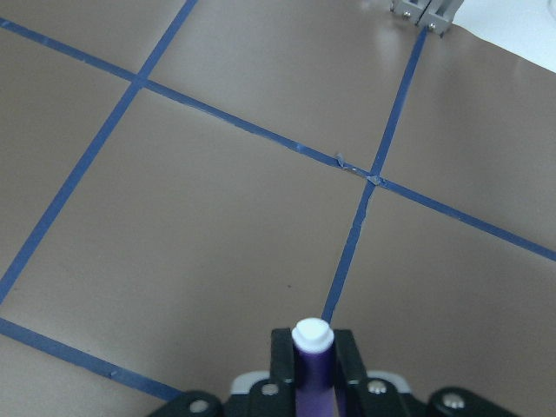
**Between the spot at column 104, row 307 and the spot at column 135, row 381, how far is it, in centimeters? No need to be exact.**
6 cm

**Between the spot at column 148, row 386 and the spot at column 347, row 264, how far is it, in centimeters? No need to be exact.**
19 cm

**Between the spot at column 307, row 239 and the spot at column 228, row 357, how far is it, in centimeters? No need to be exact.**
12 cm

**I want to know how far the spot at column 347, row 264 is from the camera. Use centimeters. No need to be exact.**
36 cm

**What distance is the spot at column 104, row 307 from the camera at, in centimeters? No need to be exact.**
31 cm

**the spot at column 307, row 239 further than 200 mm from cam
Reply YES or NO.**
YES

